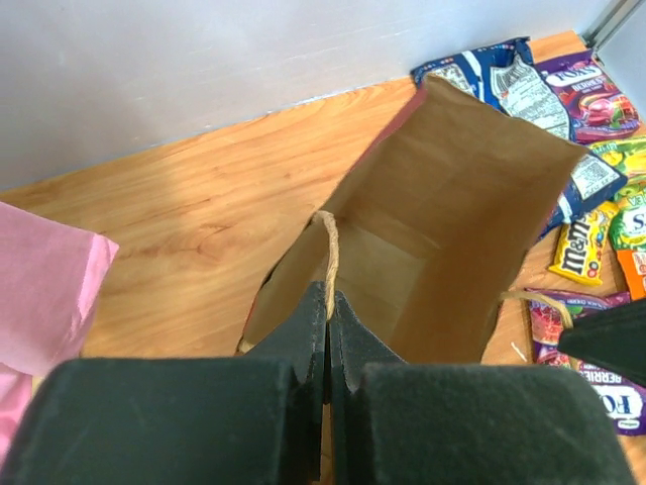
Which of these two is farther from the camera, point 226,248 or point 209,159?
point 209,159

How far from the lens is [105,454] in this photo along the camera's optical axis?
3.0 cm

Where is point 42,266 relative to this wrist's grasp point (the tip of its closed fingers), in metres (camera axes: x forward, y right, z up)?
(0.082, -0.170, 0.007)

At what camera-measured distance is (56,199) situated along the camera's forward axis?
1.531 feet

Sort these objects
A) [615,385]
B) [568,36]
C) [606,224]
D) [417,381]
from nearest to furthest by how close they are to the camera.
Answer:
1. [417,381]
2. [615,385]
3. [606,224]
4. [568,36]

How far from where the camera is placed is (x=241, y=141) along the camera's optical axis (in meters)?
0.521

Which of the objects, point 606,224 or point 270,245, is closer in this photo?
point 270,245

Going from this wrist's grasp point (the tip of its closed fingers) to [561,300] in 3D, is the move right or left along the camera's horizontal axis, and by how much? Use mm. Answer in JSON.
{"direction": "right", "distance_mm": 279}

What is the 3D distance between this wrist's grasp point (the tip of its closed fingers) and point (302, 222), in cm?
34.7

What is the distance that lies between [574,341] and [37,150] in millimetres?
527

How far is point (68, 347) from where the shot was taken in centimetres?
26.7

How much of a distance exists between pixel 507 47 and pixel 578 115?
14.3 cm

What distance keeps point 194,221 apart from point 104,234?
10.3 centimetres

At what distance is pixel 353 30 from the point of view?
1.532ft

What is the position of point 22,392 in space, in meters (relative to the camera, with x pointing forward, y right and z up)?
(0.354, -0.279, -0.133)

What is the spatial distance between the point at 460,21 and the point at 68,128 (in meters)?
0.506

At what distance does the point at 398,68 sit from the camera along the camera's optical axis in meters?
0.565

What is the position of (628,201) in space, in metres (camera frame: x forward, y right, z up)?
(0.515, 0.395, 0.059)

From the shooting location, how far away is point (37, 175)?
18.24 inches

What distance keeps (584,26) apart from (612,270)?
43.8 cm

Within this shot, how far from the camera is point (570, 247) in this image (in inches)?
19.56

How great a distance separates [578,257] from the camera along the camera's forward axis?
0.492m

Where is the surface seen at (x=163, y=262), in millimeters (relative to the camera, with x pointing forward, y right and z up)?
(456, -193, -19)

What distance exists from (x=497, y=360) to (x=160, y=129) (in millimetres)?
489

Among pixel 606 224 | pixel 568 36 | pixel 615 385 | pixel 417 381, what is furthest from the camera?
pixel 568 36

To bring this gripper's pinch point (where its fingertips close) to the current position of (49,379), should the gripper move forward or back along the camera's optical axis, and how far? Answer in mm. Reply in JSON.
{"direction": "back", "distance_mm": 115}

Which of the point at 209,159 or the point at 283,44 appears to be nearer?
the point at 283,44
